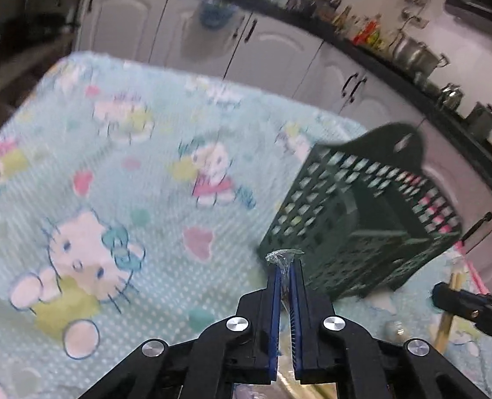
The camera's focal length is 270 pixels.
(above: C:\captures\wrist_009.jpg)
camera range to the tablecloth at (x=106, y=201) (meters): 0.228
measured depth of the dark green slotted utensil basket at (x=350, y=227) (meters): 0.144
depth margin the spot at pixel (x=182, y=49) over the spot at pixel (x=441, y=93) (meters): 0.367
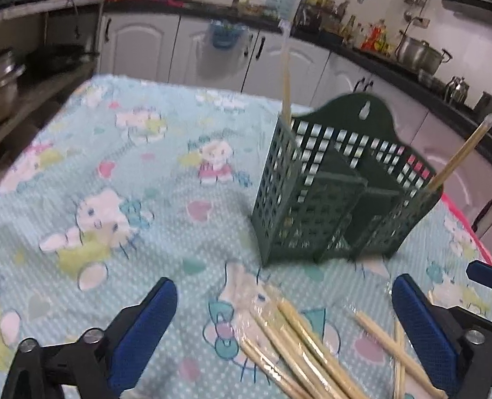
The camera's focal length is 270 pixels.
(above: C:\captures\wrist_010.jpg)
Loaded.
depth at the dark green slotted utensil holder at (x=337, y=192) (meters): 0.205
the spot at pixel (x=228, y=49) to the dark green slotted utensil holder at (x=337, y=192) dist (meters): 1.247
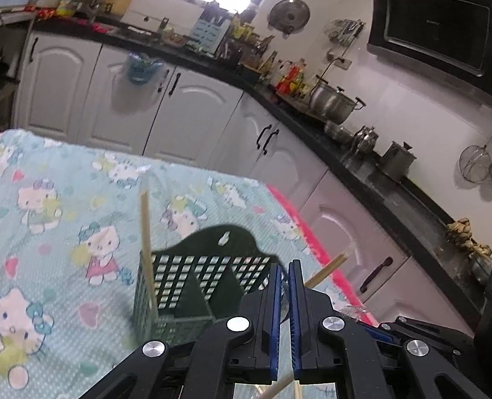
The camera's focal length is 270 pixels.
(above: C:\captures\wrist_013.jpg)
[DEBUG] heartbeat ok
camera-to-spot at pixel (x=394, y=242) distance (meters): 0.594
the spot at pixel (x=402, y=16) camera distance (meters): 0.984
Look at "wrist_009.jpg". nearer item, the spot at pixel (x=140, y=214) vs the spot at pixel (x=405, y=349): spot at pixel (x=405, y=349)
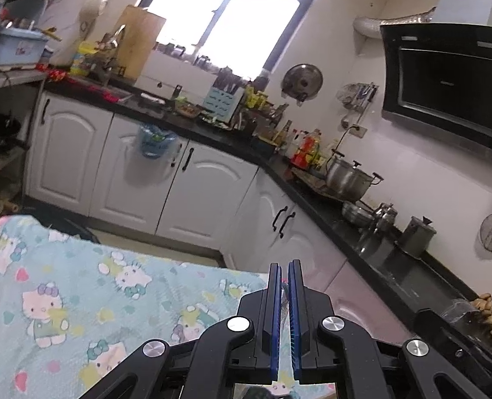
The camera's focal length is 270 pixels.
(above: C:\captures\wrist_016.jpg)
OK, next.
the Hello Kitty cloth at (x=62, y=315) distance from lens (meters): 0.334
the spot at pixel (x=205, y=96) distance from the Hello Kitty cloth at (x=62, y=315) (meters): 1.648
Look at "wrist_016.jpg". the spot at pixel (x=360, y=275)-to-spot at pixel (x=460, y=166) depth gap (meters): 0.253
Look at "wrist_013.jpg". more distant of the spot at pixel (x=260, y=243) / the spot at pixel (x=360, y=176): spot at pixel (x=360, y=176)
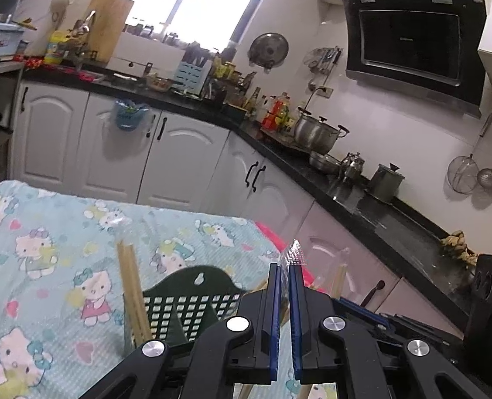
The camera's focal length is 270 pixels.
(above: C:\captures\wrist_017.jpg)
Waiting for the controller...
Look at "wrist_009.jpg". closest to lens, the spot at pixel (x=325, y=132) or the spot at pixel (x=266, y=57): spot at pixel (x=325, y=132)
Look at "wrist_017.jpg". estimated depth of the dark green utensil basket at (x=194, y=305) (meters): 0.310
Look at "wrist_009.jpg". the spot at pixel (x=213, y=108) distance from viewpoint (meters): 0.425
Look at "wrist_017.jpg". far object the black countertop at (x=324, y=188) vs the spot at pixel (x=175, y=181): spot at pixel (x=175, y=181)
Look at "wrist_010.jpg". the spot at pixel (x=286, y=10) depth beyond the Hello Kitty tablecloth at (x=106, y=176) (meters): 1.218
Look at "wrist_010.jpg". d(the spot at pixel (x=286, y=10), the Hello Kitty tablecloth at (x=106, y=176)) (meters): 1.815
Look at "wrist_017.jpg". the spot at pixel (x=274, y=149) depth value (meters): 1.127
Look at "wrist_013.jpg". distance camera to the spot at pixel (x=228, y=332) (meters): 0.075
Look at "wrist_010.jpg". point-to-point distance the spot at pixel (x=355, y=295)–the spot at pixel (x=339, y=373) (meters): 0.091
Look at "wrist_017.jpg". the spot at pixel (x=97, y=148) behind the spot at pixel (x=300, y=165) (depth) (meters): 0.223
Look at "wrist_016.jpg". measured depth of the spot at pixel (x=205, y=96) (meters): 1.730
